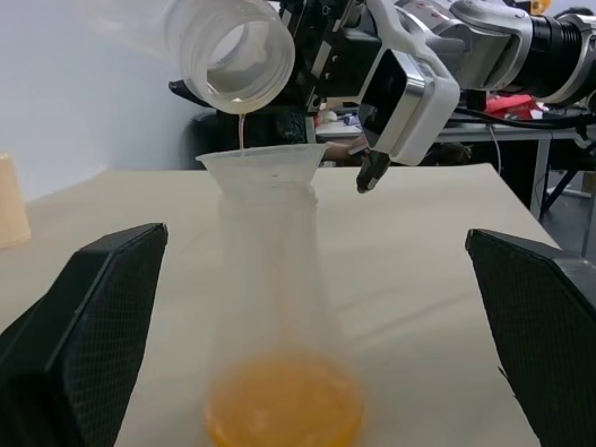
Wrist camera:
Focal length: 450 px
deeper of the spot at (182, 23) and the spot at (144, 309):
spot at (182, 23)
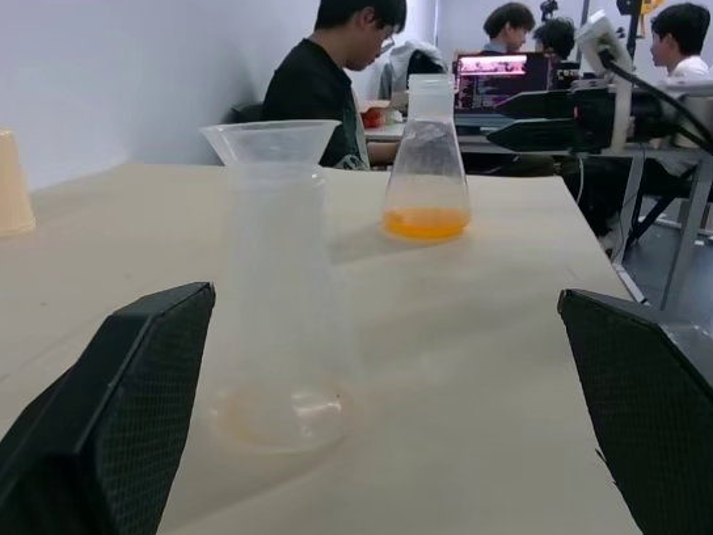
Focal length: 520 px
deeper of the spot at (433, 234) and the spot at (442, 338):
spot at (433, 234)
